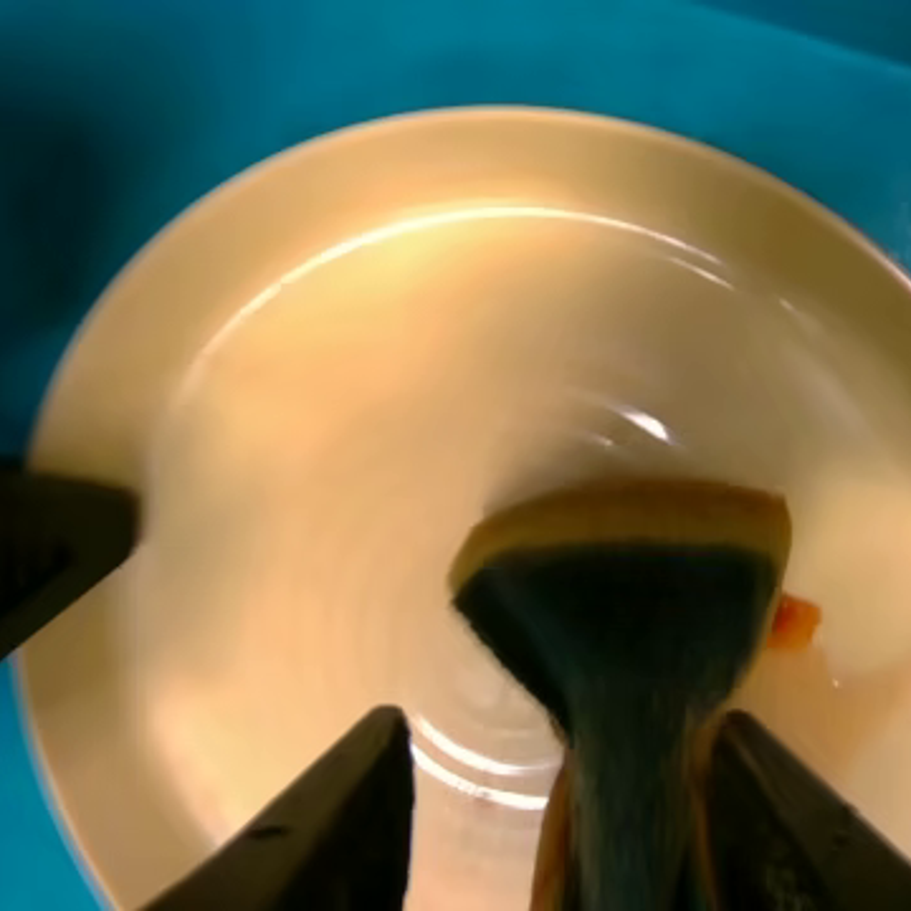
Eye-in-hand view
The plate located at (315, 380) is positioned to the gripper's left.
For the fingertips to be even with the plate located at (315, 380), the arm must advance 7.2 cm.
